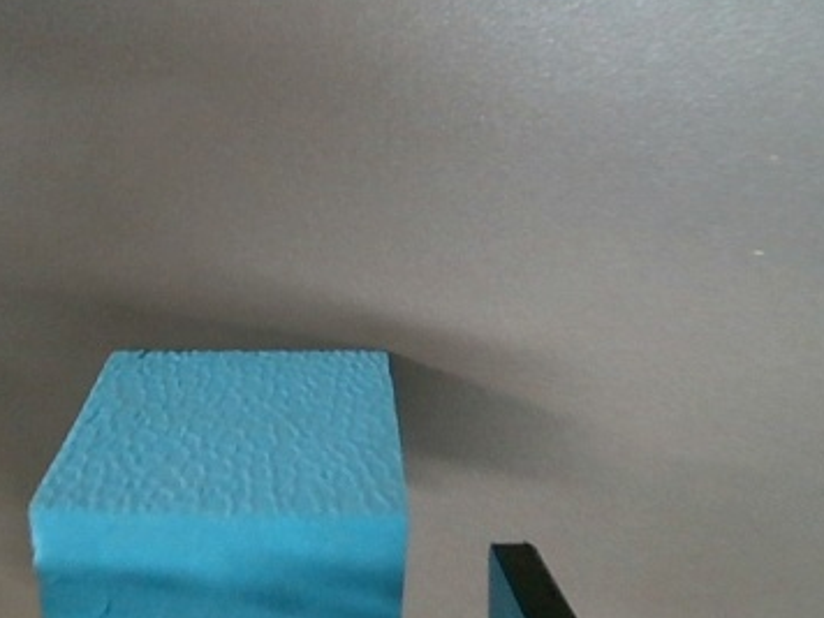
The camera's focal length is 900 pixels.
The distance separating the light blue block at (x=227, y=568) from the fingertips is 0.030 m.
